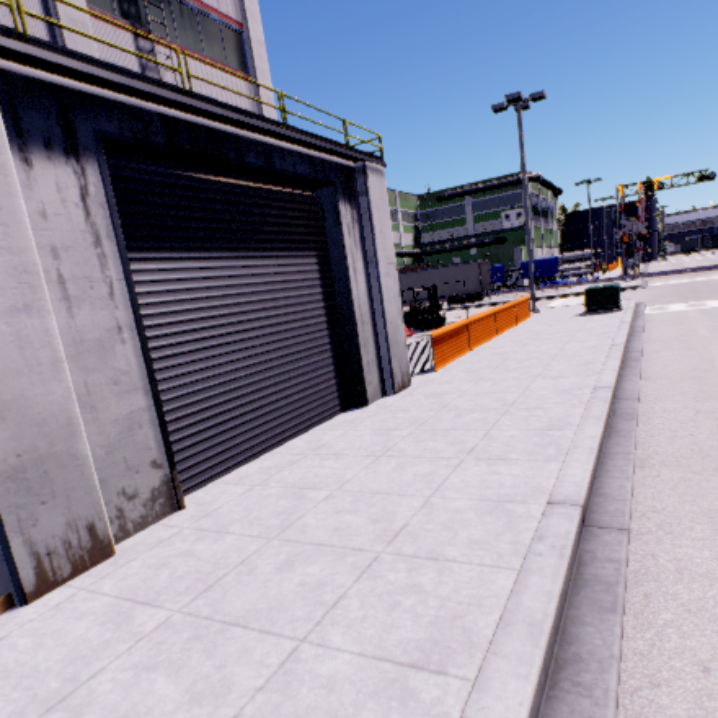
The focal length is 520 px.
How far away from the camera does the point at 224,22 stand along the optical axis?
20.0 meters

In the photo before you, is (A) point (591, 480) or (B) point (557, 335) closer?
(A) point (591, 480)

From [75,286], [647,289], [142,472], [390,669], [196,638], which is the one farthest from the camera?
[647,289]

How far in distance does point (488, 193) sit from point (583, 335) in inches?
2502

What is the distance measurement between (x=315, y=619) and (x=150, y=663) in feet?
3.86

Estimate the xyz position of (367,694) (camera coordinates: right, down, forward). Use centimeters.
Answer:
(5, 199, 295)

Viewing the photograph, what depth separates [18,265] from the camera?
4889mm

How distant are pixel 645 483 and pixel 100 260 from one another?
6561 mm

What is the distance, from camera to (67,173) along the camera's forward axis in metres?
5.61

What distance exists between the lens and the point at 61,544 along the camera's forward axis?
4934 millimetres

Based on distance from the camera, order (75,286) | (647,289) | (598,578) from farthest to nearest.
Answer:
(647,289) → (75,286) → (598,578)

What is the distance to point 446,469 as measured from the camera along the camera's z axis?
6469mm

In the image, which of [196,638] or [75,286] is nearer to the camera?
[196,638]

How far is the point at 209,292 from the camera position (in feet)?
25.0

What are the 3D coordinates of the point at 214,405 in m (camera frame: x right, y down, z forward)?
(-2.06, 0.69, 7.49)

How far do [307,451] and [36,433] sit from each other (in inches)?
159

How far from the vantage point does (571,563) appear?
417cm

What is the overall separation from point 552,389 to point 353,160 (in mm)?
5970

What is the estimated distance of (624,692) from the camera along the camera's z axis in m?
2.98

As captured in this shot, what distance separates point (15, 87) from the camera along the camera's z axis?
17.2 ft

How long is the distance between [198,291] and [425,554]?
486 centimetres

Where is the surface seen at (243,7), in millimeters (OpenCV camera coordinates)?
(-4263, -13004, 20747)

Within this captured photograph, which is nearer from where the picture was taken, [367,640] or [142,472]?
[367,640]
